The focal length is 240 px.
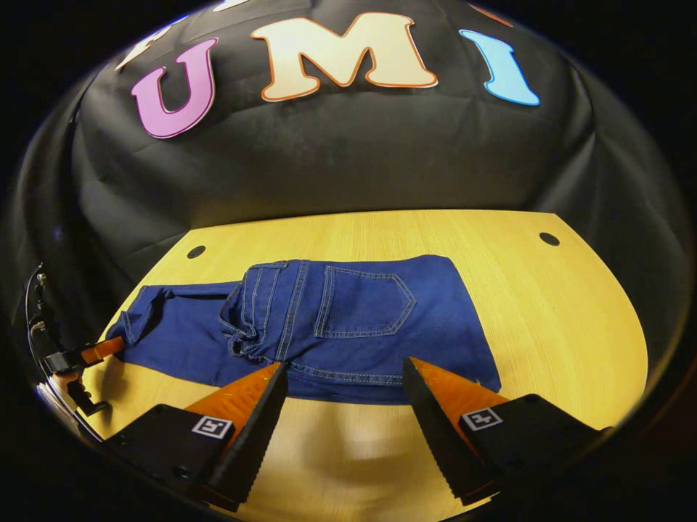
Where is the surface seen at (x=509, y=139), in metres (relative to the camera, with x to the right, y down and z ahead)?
(0.395, -0.341, 0.390)

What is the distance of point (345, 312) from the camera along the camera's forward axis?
11.76 inches

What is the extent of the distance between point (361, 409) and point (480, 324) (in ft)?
0.607

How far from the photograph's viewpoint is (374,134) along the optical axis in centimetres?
43.1

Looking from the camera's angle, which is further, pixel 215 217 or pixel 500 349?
pixel 215 217

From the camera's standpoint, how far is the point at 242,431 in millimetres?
60

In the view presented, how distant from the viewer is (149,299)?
0.354 metres

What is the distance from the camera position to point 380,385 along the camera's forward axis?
0.700ft

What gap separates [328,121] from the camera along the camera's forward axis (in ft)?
1.354

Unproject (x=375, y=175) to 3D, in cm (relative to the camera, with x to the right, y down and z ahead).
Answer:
(6.3, -22.4, 49.9)

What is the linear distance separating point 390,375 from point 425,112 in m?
0.540

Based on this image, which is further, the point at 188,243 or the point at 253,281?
the point at 188,243

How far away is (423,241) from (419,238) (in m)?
0.014

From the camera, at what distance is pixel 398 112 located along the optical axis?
39.0cm

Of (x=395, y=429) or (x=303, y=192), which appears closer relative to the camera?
(x=395, y=429)

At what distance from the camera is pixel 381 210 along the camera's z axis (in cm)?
58.7

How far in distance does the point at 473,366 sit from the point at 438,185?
0.456m

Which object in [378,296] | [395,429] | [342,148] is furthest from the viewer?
[342,148]

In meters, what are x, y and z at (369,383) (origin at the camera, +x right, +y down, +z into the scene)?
(0.023, 0.149, 0.216)

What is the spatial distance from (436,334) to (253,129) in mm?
569

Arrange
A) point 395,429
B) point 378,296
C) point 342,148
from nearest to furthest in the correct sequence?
1. point 395,429
2. point 378,296
3. point 342,148

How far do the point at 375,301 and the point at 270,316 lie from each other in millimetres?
143

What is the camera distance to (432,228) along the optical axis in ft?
1.648
